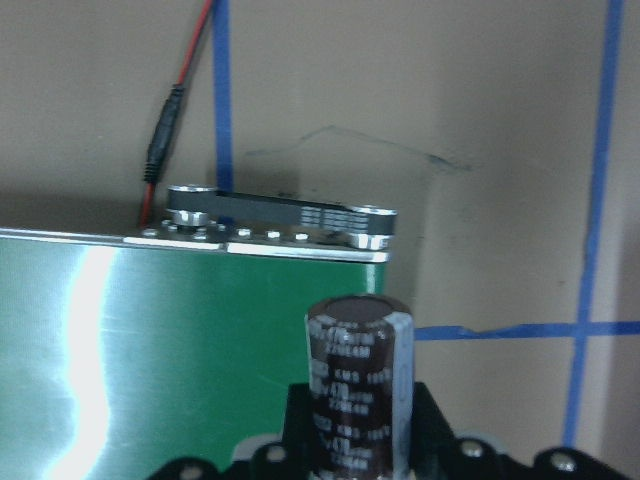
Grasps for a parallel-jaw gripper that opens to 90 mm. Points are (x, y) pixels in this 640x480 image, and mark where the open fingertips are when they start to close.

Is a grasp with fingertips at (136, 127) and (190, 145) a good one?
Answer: Yes

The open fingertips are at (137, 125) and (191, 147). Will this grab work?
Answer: Yes

